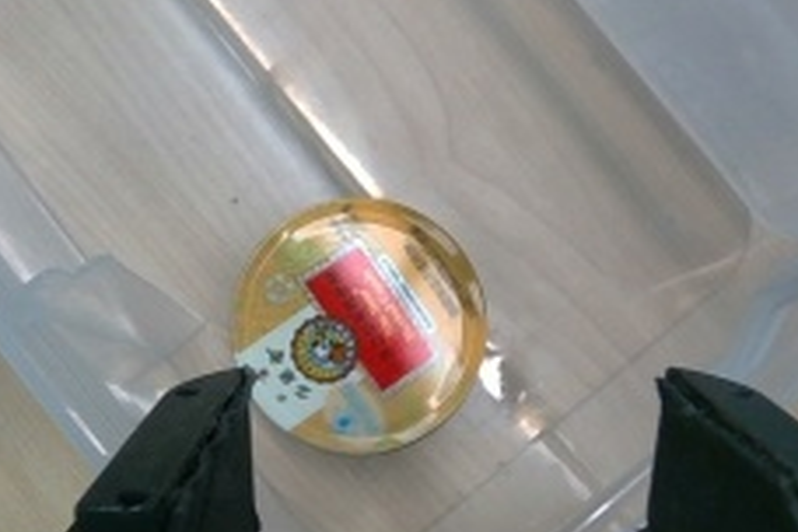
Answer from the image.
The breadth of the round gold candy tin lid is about 68mm.
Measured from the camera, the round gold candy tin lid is 207mm away.
